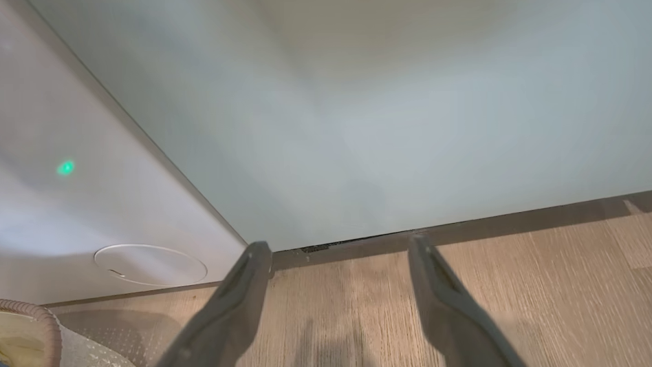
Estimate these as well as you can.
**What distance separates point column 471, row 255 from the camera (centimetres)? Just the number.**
36.6

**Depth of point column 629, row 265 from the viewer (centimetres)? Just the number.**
31.5

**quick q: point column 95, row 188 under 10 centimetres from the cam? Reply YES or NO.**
NO

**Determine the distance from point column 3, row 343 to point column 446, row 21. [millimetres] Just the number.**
504

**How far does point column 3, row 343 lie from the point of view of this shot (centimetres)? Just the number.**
34.3

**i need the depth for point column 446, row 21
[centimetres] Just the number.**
15.8

